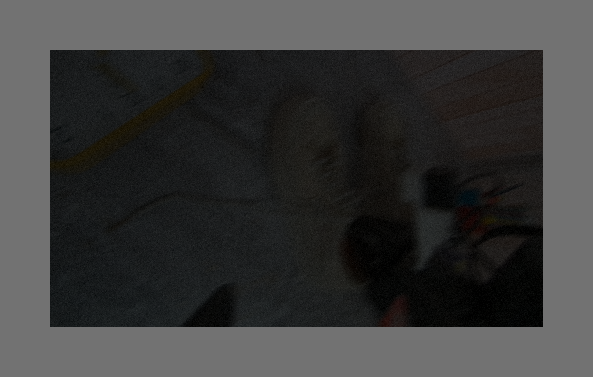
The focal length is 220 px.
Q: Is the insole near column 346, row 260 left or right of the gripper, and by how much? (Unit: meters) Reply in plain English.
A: Measured sideways from the fingers, the position of the insole near column 346, row 260 is 0.033 m to the right.
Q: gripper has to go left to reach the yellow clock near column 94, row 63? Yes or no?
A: Yes
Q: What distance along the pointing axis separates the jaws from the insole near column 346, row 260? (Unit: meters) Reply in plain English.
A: The along-axis distance from the fingertips to the insole near column 346, row 260 works out to 0.131 m.
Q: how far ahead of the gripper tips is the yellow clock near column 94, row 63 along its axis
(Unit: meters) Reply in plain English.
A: The axial distance from the jaws to the yellow clock near column 94, row 63 is 0.121 m.
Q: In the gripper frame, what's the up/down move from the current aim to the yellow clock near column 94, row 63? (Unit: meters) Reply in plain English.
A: Measured in the wrist cam image, the yellow clock near column 94, row 63's vertical distance from the end effector's aim line is 0.077 m up.
